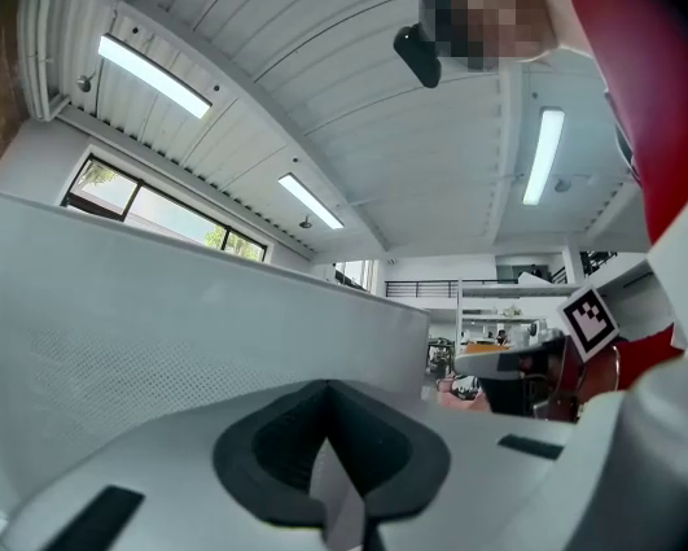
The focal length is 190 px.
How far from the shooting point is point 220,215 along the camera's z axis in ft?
9.440

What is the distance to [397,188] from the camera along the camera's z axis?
8.112 ft

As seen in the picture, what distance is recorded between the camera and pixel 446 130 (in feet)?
5.098

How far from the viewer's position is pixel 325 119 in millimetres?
1612

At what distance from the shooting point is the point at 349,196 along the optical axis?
2593mm

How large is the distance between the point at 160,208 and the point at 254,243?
6.113 ft

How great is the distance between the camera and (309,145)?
6.025 ft

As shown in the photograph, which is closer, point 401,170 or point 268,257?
point 401,170

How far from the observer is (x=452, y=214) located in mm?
2801

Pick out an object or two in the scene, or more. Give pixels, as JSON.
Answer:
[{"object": "door", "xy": [169, 332]}]

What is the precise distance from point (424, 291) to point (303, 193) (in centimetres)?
436.4

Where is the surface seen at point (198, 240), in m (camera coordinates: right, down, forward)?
(-2.359, -0.608, 2.692)

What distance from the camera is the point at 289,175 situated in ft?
6.298

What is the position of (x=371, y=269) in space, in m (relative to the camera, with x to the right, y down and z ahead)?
(0.763, -0.185, 5.476)

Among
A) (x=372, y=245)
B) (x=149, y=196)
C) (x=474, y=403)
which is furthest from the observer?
(x=372, y=245)

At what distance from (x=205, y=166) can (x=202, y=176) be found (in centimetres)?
27.6

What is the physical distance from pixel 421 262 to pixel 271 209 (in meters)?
4.251

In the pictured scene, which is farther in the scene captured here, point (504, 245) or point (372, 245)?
point (372, 245)
